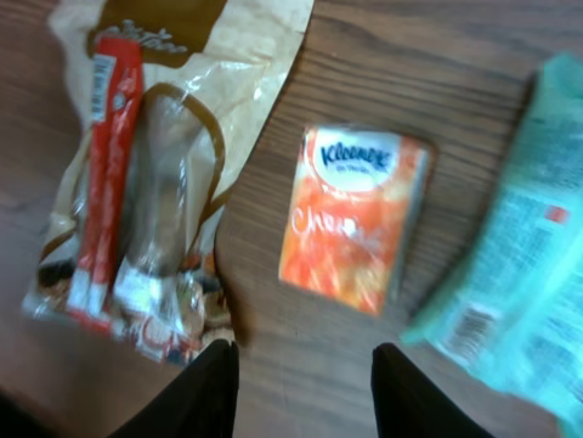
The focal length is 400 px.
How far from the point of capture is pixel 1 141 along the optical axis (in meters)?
0.307

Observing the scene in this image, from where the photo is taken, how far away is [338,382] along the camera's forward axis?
21.3cm

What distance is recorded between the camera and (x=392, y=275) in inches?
6.56

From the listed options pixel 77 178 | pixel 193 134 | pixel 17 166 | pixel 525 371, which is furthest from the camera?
pixel 17 166

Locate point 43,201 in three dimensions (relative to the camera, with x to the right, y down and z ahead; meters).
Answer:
(-0.184, -0.013, 0.298)

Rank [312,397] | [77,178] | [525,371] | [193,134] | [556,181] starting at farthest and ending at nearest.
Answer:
1. [77,178]
2. [312,397]
3. [193,134]
4. [525,371]
5. [556,181]

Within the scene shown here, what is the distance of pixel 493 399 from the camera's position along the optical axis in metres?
0.177

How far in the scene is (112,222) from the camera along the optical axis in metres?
0.206

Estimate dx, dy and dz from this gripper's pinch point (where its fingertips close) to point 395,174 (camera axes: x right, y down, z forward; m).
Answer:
(0.037, -0.052, 0.058)

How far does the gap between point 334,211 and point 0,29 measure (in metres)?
0.282

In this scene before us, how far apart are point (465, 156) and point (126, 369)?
27.1cm

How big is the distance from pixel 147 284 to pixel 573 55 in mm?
213

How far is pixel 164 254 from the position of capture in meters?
0.204

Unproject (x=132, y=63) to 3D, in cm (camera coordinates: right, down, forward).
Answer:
(-7.6, -7.5, 19.2)

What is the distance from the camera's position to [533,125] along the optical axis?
13.1cm

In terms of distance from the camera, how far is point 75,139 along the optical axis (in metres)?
0.269

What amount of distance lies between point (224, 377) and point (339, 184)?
0.099 metres

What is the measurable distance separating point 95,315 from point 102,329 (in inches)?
0.52

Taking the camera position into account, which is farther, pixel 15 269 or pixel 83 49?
pixel 15 269

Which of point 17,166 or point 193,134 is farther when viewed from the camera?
point 17,166

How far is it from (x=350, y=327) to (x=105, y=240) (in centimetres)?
13.6

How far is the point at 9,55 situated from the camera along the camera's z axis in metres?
0.284

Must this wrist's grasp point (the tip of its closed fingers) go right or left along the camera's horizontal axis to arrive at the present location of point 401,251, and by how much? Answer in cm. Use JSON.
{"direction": "right", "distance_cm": 4.3}

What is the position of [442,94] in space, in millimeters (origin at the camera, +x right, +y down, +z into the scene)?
(64, -52, 163)

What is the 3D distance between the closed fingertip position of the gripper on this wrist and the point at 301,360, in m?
0.134

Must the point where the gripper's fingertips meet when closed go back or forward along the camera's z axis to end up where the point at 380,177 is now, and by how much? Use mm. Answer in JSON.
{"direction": "forward", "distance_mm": 60}

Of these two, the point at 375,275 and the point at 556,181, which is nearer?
the point at 556,181
